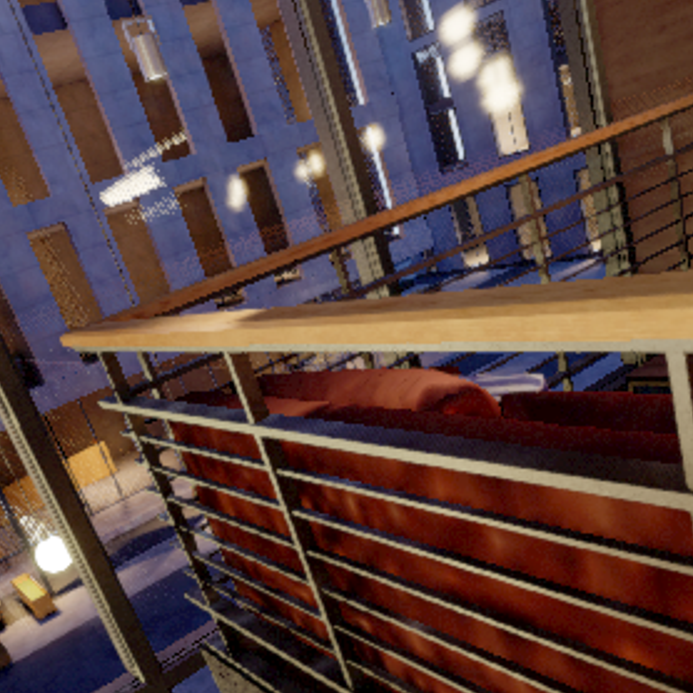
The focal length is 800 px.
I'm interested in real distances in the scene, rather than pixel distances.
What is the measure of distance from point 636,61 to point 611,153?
15.7ft

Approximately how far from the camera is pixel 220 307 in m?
23.7

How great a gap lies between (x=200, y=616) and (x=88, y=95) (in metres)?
19.2

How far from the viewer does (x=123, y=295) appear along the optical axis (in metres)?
21.0

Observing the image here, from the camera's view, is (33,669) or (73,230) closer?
(33,669)

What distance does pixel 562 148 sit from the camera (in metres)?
3.52

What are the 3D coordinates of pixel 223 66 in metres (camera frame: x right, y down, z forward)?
(-4.48, -9.84, 31.65)

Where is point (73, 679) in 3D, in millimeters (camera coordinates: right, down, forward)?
(-5056, 6163, 13909)

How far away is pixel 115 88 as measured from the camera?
21.1 meters

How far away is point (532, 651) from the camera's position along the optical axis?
1334 mm

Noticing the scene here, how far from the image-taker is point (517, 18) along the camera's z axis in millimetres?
35826

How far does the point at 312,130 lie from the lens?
24315 mm

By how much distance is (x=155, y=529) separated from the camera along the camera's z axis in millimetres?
20219

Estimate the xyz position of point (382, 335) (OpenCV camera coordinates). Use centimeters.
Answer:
(5, -1, 113)

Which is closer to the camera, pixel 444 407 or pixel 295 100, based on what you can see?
pixel 444 407

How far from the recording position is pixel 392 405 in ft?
5.89

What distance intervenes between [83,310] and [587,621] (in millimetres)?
27765

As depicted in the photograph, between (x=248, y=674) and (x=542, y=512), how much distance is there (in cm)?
155

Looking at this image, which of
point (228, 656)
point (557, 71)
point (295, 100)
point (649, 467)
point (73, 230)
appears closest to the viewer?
point (649, 467)

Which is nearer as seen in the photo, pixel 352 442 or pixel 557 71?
pixel 352 442

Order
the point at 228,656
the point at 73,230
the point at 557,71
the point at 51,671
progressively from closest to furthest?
the point at 228,656 < the point at 51,671 < the point at 73,230 < the point at 557,71

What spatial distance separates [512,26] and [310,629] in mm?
37277

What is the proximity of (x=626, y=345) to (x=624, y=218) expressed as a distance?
4981mm
